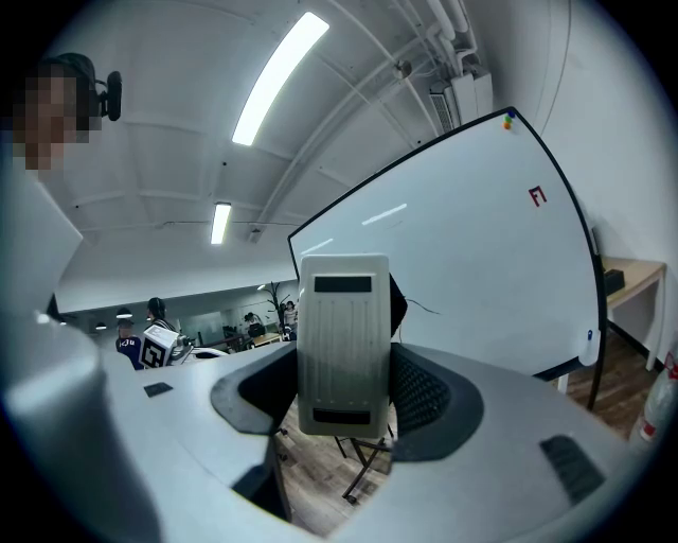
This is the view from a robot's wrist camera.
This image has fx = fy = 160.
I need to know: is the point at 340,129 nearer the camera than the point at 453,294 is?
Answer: no
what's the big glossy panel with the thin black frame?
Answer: a whiteboard
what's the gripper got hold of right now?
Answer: a white ribbed plastic block with black strips
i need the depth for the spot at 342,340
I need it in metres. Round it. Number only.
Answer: 0.1
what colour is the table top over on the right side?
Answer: It's a light wood tan.
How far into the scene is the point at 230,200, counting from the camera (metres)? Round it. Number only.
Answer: 2.8
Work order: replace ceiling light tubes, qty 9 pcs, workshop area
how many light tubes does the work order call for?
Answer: 9 pcs
